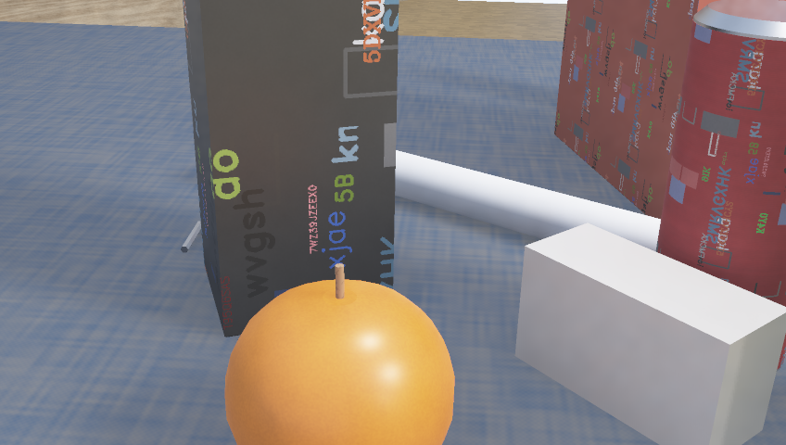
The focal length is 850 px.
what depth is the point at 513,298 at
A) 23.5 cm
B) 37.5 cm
B
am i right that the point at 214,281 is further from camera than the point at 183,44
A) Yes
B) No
B
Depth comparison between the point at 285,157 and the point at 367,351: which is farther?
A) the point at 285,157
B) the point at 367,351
A
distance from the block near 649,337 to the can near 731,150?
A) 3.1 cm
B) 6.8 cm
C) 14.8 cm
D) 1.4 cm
B
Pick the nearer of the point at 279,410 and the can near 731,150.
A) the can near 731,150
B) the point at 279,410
B
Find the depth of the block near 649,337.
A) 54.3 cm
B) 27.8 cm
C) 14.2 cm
B
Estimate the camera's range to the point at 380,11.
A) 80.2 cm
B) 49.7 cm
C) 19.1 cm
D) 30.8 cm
D
